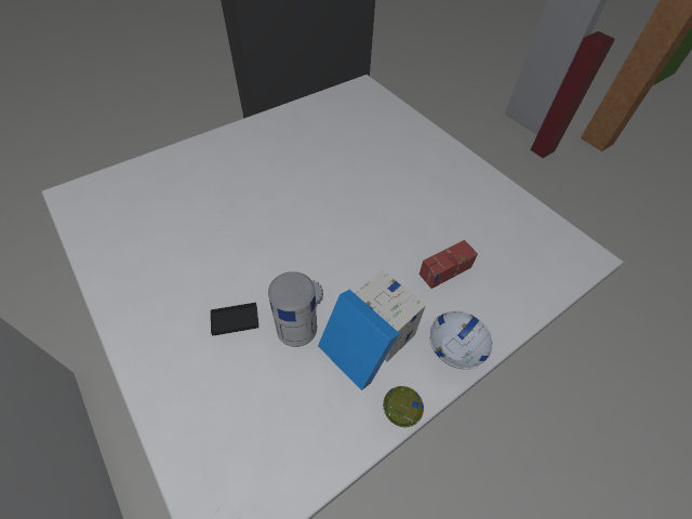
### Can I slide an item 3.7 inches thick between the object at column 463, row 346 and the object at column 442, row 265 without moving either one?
no

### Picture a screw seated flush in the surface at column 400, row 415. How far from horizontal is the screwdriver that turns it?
89 deg

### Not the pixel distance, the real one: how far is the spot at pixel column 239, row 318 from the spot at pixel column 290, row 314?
6.1 inches

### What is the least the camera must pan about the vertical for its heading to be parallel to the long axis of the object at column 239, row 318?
76 deg

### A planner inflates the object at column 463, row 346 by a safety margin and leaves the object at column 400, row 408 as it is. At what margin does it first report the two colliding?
2.4 inches

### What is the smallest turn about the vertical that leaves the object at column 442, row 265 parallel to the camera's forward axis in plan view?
57 deg

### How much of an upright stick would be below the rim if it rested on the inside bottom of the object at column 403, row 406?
0.4 inches

